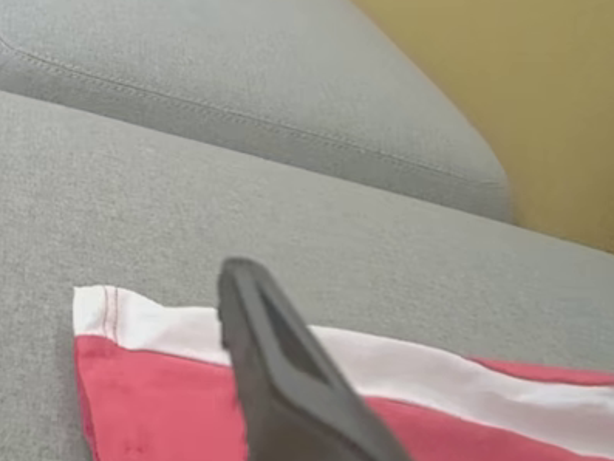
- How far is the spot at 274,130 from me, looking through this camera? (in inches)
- Maybe 26.6 inches.
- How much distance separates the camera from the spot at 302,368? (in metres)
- Maybe 0.090 metres.
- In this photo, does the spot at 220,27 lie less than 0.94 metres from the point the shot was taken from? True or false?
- true
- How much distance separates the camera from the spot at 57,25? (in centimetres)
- It's about 62.1 centimetres away.
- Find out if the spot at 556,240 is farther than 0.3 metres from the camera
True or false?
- true
